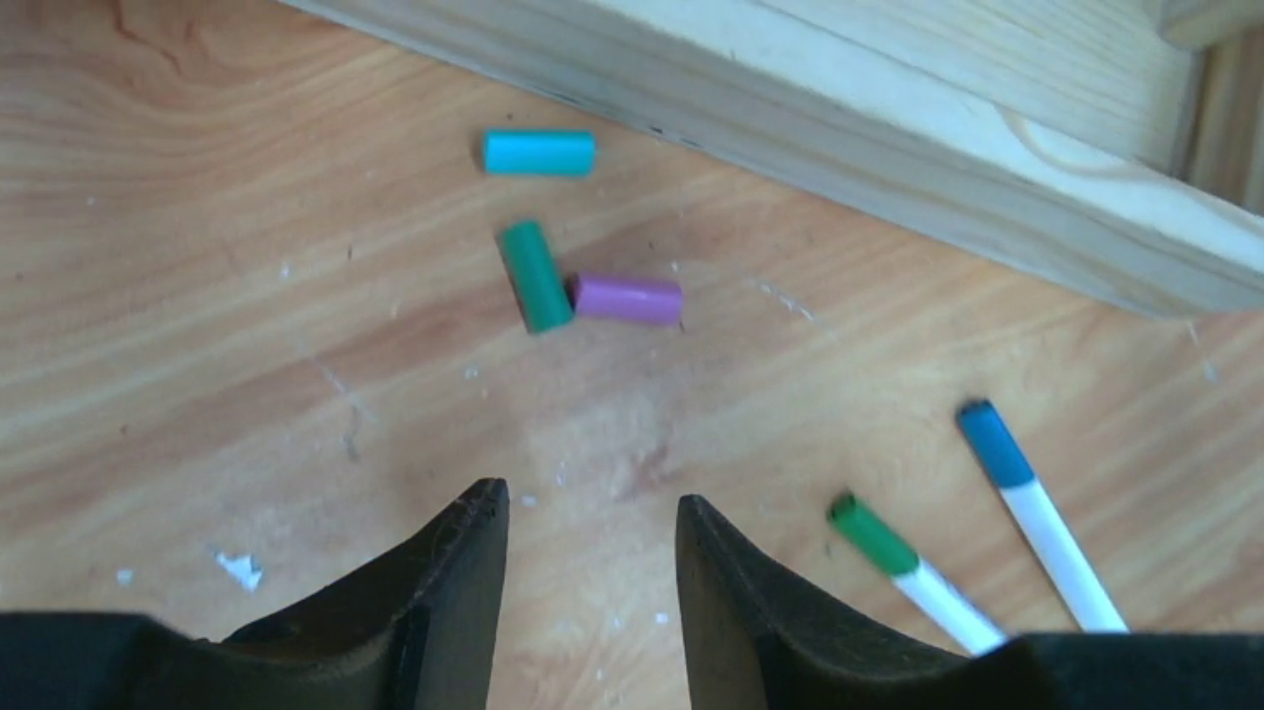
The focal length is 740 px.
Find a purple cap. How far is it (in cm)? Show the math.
Pixel: (643, 301)
Endpoints: (574, 296), (682, 304)
Apparent span = sqrt((682 - 574)**2 + (304 - 296)**2) = 108 px
True span ~ 3.1 cm
Depth = focal length * true span / apparent span = 740 * 3.1 / 108 = 21.2 cm
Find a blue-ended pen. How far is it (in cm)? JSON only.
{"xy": [998, 450], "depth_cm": 24.0}
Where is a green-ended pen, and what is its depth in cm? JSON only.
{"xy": [853, 518], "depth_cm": 22.8}
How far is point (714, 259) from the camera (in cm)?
22.5
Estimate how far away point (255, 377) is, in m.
0.195
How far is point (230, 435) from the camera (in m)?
0.194
